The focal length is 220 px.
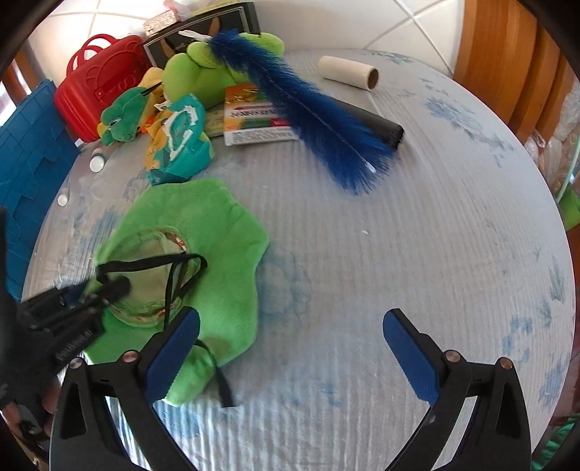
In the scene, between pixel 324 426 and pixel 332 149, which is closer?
pixel 324 426

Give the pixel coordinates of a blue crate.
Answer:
(25, 152)

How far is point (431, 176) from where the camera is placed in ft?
0.613

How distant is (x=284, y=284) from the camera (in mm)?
162

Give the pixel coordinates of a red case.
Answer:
[98,87]

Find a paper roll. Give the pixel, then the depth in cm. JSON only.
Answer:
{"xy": [348, 73], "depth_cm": 26.0}

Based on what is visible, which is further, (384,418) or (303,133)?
(303,133)

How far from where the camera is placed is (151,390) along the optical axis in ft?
0.178

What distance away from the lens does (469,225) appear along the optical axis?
6.21 inches

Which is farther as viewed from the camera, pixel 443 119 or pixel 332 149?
pixel 443 119

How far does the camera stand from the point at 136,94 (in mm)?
250

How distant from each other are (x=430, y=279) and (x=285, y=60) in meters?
0.521

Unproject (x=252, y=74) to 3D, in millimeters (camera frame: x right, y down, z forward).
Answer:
(-46, -208, 211)

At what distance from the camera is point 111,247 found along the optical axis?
0.158 meters

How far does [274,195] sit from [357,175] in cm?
7.7

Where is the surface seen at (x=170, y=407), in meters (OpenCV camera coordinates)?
(-0.099, 0.135, 0.127)

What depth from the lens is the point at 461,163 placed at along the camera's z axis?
19.0 centimetres

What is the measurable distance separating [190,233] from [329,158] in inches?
5.61

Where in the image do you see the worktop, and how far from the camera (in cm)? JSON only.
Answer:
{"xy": [399, 236], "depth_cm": 16.5}

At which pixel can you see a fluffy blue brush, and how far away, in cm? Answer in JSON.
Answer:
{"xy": [308, 112], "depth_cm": 19.9}

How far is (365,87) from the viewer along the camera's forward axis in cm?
26.1

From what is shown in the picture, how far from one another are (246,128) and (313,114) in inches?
2.81

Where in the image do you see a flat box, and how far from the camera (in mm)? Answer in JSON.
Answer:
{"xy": [254, 123], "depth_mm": 215}
